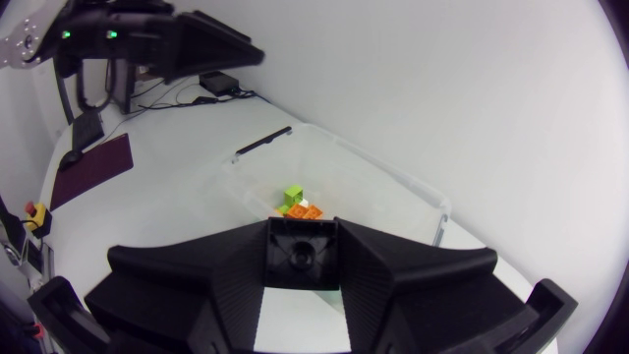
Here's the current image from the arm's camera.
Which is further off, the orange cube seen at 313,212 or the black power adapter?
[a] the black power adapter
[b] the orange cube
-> a
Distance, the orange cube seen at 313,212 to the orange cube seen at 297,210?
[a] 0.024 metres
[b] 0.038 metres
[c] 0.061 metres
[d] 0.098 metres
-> b
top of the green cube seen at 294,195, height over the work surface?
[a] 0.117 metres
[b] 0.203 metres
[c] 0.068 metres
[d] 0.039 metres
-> c
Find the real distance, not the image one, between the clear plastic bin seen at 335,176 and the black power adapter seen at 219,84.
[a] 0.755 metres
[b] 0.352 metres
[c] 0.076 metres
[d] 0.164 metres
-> a
